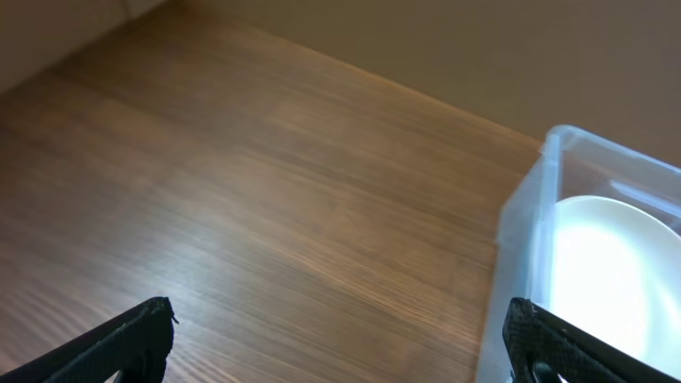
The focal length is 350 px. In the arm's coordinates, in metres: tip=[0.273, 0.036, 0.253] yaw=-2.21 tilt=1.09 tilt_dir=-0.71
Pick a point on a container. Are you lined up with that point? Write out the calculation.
Container: pixel (585, 166)
Spot straight below the gripper: below the image
Gap right in the image ≈ 0.309 m
Gap up in the image ≈ 0.232 m
Image right, in the arm's axes = (cos(yaw), sin(yaw)) = (cos(-2.21), sin(-2.21)) = (-0.597, -0.803)
Image up, in the arm's axes = (-sin(yaw), cos(yaw)) = (0.803, -0.597)
Move = gap right × image right + gap up × image up = 0.309 × (-0.597, -0.803) + 0.232 × (0.803, -0.597) = (0.002, -0.387) m
Goal = tip + move = (0.273, 0.036) + (0.002, -0.387) = (0.275, -0.351) m
Distance to move = √(0.002² + (-0.387)²) = 0.387 m
Lined up (within 0.02 m)? 0.387 ≥ 0.02, so no
